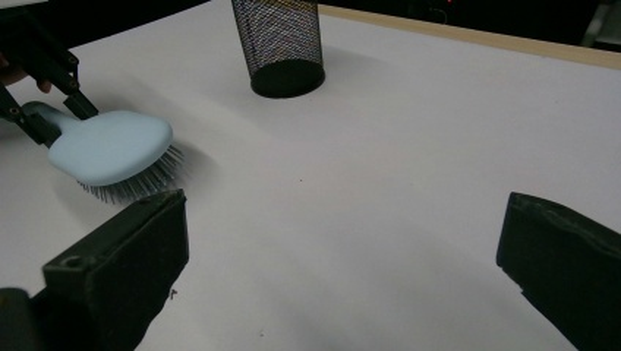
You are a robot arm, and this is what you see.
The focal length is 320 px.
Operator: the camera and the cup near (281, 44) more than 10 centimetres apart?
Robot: Yes
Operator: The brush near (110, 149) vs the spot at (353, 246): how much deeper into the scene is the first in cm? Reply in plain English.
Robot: By about 4.1 centimetres.
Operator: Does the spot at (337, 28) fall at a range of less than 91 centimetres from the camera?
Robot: Yes
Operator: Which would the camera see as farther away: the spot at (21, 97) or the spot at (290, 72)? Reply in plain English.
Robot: The spot at (21, 97) is more distant.
